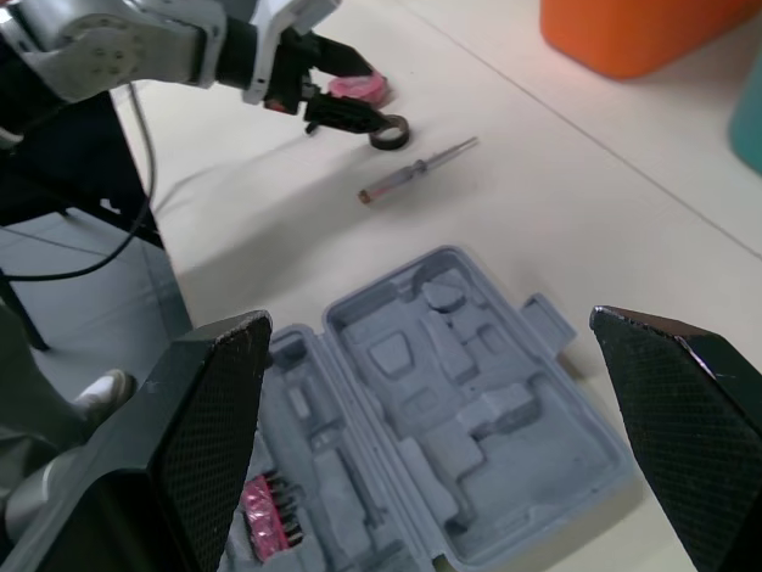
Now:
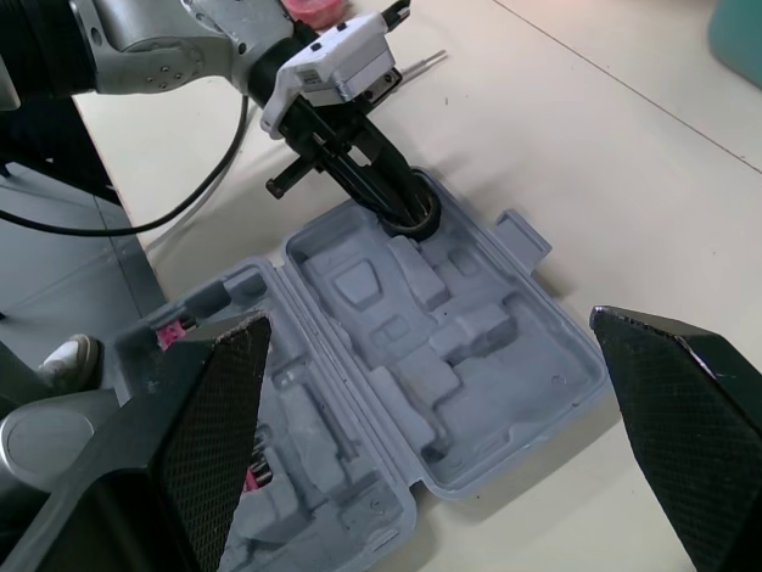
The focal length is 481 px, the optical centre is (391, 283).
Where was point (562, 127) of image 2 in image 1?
[590, 213]
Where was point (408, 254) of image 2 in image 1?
[439, 329]
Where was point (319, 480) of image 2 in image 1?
[346, 544]
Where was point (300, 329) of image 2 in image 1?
[336, 395]
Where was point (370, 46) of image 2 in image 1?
moved
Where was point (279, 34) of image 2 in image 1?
moved
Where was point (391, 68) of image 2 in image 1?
moved
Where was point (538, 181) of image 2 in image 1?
[565, 265]
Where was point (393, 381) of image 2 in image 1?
[421, 452]
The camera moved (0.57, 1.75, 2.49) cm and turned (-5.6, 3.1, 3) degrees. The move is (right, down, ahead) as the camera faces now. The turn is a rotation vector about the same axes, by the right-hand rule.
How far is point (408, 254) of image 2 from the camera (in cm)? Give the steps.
In image 1: (439, 329)
Lens distortion: small
Corrected for the turn = (439, 329) rotated by (5.6, -3.1, -3) degrees = (414, 280)
Parallax in y = 280 - 254 = 26 px
Pixels from centre = 280 - 283 = -3 px
Depth = (focal length · move down - pixels from centre · move ahead) / parallax = (481 · 1.75 - (-3) · 2.49) / 26 = (841.75 - (-7.47)) / 26 = 849.22 / 26 = 32.7 cm
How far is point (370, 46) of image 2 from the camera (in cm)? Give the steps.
In image 1: it moved, so can't triangulate
Depth by eye ≈ 24.5 cm
